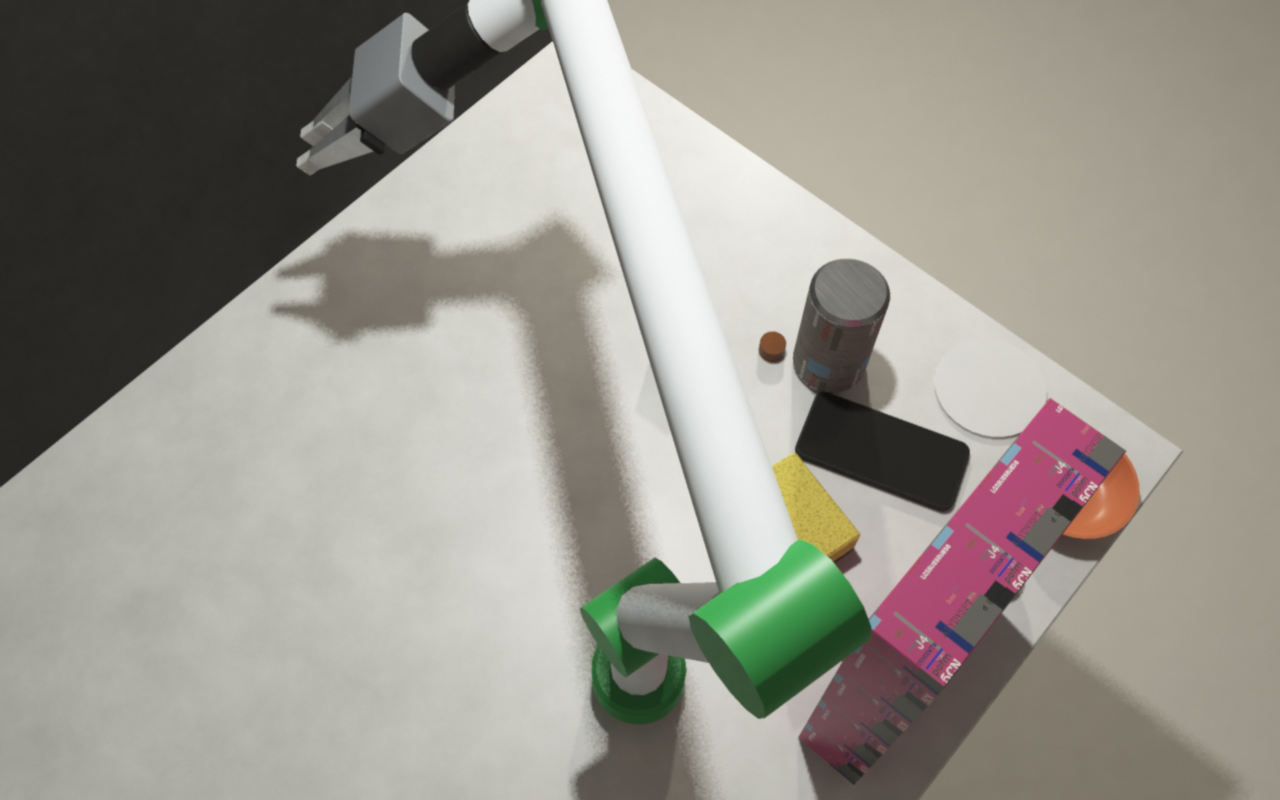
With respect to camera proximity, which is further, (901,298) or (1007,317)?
(1007,317)

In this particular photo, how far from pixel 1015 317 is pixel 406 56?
1.337 m

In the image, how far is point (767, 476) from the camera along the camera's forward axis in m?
0.577

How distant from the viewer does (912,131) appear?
2134mm

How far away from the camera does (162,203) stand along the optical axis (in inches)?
38.35

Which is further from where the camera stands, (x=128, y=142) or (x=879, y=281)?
(x=879, y=281)

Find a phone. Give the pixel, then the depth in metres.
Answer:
(883, 451), 1.047 metres

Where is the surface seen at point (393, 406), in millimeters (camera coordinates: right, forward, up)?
(-217, 1072, -6)

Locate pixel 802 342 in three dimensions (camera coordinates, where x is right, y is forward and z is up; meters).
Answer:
(0.139, 1.042, 0.049)

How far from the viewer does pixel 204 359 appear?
3.583ft

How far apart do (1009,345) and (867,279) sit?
0.626 ft

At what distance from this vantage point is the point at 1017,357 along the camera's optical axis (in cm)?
109.5

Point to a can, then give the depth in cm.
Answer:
[840, 324], 97.6 cm

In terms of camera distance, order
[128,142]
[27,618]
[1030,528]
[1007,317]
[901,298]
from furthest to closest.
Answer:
[1007,317]
[901,298]
[27,618]
[128,142]
[1030,528]

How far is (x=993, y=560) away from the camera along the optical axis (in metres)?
0.695

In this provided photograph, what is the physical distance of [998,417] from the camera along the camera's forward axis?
1.067m

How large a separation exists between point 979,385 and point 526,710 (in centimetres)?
48.4

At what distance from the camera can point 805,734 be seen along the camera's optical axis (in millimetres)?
922

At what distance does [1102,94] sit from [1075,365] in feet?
1.871
